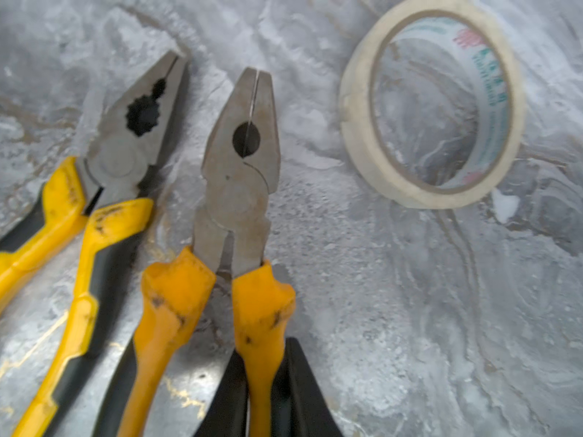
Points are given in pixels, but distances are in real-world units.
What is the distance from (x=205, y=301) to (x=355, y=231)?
3.24 inches

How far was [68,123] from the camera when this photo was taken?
90mm

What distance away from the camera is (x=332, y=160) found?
0.126 meters

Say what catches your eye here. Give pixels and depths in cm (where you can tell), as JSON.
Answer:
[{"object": "tape roll", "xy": [431, 105], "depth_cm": 14.5}, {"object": "yellow-handled pliers", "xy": [121, 151], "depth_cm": 8.4}, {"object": "amber-handled pliers", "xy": [240, 170]}]

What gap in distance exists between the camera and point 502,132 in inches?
5.72

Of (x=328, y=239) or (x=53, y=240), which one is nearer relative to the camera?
(x=53, y=240)

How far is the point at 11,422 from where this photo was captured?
0.088 metres

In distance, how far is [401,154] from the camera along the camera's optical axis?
0.139 m

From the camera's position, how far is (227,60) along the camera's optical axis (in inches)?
4.29

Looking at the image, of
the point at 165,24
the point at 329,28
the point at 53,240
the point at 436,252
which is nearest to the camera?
the point at 53,240

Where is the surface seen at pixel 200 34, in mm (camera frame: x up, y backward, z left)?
(77, -105, 41)

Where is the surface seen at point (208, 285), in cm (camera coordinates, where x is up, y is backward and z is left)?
(-2.2, -8.3, 2.9)

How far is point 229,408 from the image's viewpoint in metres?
0.062

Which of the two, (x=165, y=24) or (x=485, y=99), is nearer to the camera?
(x=165, y=24)

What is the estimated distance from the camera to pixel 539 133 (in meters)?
0.171

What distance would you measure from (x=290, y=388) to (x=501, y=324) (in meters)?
0.157

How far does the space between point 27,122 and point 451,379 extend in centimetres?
24.0

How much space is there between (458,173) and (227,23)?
0.145 m
